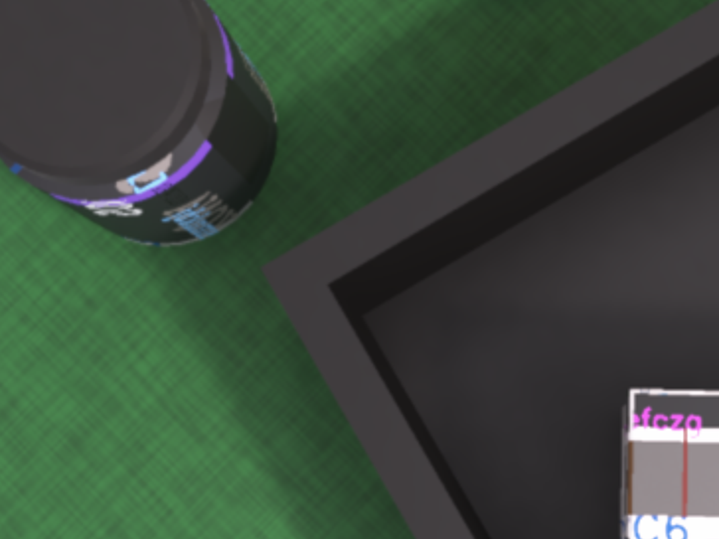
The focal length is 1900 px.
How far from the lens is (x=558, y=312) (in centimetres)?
51.6

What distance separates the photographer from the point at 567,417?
512mm

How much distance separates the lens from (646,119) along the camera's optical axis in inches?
18.77

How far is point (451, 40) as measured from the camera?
0.532 m

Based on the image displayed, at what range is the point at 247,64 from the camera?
49.6cm

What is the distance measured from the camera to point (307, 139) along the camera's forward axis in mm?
533

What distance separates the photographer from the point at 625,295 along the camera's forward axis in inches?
20.26

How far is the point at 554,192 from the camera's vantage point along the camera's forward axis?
0.504 m

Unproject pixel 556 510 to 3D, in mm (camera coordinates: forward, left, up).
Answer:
(509, -53, -65)

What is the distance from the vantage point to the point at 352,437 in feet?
1.710

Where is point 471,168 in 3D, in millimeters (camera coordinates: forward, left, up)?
(451, -26, 24)
